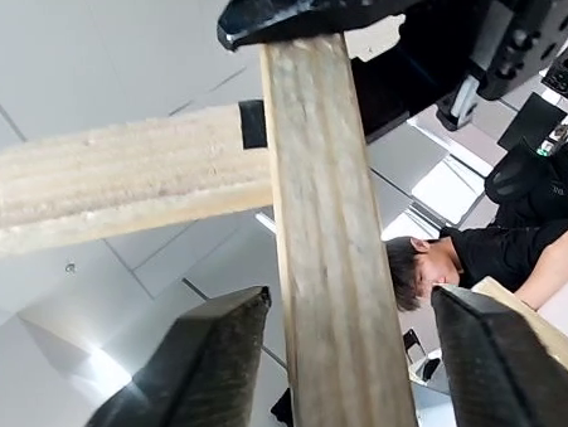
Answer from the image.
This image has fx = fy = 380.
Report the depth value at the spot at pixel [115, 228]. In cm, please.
12.9 cm.
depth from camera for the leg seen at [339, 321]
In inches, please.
Roughly 3.3 in.
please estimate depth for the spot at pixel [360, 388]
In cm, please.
Approximately 7.5 cm.
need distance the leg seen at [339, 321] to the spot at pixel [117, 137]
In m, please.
My estimate is 0.097 m.
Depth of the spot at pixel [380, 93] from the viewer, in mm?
143 mm from the camera.
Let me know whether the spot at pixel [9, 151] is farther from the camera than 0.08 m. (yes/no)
Yes
